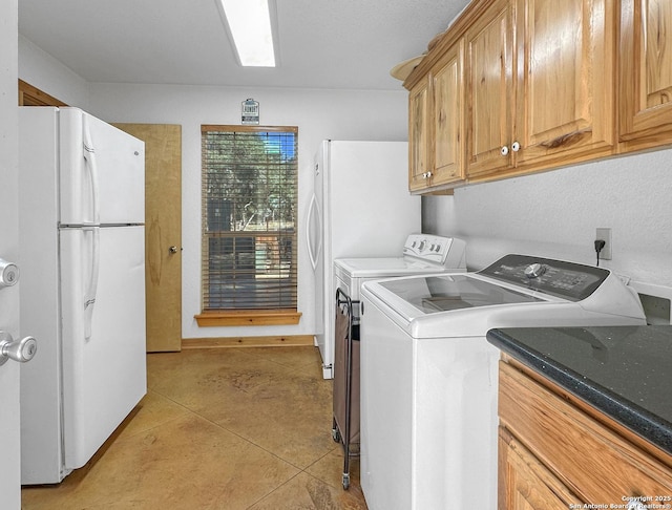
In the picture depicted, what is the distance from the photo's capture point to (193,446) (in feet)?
7.94

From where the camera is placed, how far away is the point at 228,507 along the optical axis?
6.23 feet

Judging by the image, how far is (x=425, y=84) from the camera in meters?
2.47

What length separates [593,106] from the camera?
1159 millimetres

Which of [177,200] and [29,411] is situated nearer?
[29,411]

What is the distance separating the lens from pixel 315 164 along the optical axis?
13.2 ft

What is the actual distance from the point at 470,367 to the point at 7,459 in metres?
1.11

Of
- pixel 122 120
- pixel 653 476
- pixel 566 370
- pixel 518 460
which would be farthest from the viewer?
pixel 122 120

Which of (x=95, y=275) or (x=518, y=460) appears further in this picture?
(x=95, y=275)

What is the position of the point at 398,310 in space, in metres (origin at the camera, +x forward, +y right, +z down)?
(1.38, 0.19, 0.17)

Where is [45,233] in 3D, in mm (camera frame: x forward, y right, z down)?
(1965, -1287, -95)

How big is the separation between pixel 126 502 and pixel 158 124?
3278 mm

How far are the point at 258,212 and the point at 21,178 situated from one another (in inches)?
97.0

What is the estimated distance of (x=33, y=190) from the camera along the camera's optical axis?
1.94 meters

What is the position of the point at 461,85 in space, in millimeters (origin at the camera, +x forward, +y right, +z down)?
(1970, 557, -753)

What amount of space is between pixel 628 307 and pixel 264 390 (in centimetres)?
247

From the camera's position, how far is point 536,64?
4.63 feet

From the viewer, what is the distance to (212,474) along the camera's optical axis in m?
2.15

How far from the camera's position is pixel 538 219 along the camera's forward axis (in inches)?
82.1

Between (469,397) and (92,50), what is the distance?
365cm

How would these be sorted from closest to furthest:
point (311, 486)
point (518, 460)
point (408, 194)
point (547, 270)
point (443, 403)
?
point (518, 460)
point (443, 403)
point (547, 270)
point (311, 486)
point (408, 194)

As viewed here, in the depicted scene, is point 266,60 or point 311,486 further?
point 266,60

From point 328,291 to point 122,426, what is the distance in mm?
1638
